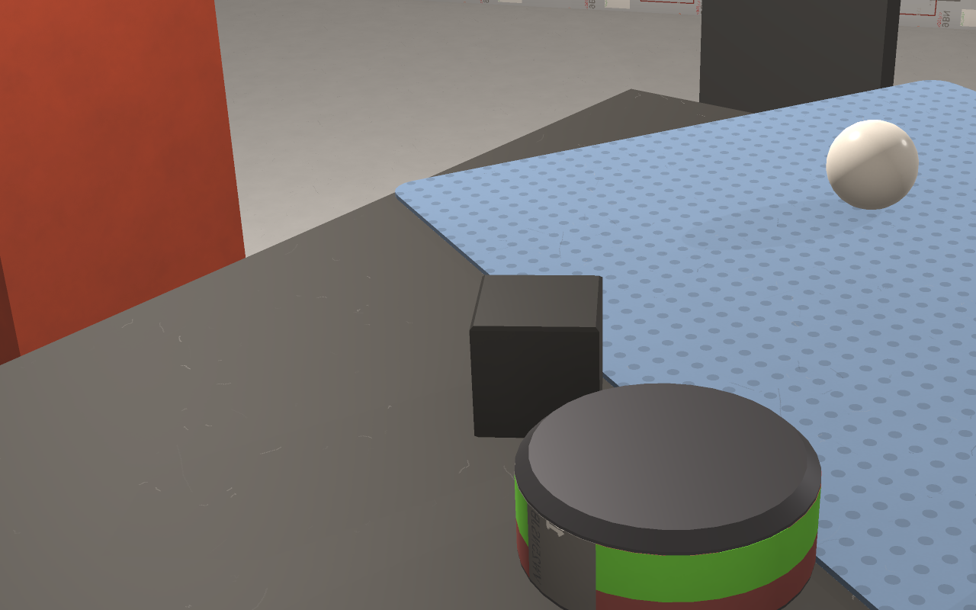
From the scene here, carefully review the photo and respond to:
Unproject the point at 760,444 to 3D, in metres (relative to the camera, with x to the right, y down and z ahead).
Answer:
(0.076, 0.039, 0.397)

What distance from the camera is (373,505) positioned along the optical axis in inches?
17.47

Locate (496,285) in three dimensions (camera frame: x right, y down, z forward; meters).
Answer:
(0.003, -0.007, 0.487)

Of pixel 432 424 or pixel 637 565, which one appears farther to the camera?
pixel 432 424

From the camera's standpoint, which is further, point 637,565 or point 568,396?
point 568,396

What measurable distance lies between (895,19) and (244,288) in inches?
91.48

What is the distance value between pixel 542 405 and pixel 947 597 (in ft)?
0.467

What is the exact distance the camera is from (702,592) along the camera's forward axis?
36.6cm

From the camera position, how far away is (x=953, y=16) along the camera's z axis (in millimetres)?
3783

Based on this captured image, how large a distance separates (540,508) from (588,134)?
0.401 meters

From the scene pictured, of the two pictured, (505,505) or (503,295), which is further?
(503,295)

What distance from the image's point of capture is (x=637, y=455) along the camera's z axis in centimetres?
39.5

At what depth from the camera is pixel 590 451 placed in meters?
0.397

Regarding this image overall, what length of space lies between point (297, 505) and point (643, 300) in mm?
181

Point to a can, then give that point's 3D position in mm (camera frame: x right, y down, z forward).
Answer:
(666, 502), at (47, 52, 374)

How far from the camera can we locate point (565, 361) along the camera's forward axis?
46.1cm

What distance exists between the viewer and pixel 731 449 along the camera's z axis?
0.396 meters

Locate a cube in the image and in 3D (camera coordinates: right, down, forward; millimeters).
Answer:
(533,348), at (15, 14, 460)

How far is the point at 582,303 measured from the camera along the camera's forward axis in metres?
0.472
